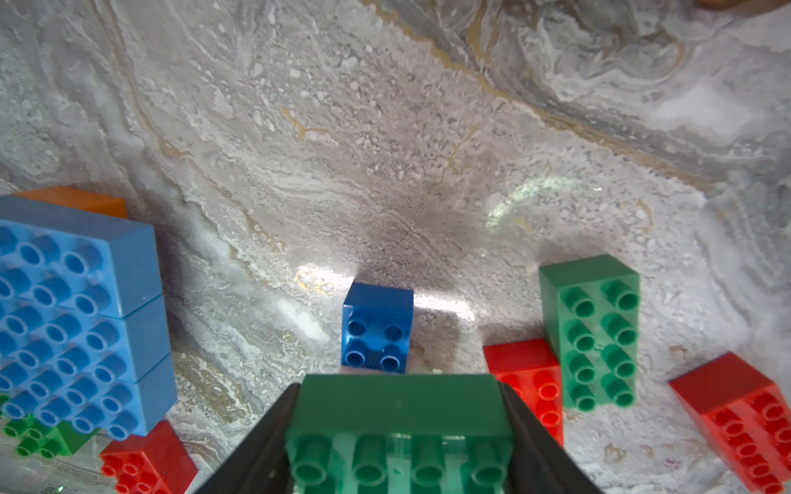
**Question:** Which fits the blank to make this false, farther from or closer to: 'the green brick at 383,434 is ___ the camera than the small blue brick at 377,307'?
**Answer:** farther from

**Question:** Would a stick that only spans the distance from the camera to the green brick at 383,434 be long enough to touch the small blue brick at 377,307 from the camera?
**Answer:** no

